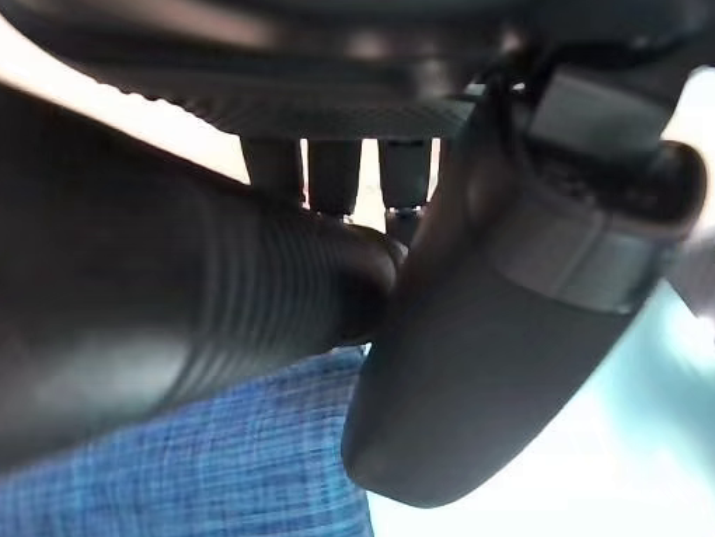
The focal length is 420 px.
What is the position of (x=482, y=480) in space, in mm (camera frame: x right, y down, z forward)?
(23, 39, 77)

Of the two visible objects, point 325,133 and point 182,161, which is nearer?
point 182,161

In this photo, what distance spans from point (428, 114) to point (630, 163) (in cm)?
3.8

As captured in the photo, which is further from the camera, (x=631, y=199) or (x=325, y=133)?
(x=325, y=133)

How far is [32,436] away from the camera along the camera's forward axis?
0.038 metres

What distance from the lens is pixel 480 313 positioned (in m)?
0.057

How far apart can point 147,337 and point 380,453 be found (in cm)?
5.0

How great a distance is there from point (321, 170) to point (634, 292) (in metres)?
0.102

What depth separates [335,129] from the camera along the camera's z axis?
85mm

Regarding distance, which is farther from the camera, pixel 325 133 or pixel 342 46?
pixel 325 133

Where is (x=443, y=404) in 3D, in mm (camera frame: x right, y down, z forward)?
(14, 22, 67)

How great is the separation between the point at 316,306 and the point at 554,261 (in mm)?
38

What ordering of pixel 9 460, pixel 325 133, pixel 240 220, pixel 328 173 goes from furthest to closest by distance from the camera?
pixel 328 173 > pixel 325 133 > pixel 240 220 > pixel 9 460

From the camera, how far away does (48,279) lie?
0.122ft

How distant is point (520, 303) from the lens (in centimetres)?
5.4

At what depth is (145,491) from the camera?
6.32 inches

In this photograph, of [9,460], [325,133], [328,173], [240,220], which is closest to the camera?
[9,460]

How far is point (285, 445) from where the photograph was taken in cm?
14.8

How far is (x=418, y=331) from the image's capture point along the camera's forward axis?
2.54 inches

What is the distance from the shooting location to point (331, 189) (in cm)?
14.3

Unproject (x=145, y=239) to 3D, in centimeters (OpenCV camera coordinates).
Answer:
(-2.2, -0.3, 4.5)

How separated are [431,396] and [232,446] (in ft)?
0.366

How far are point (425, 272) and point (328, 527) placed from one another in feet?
0.396
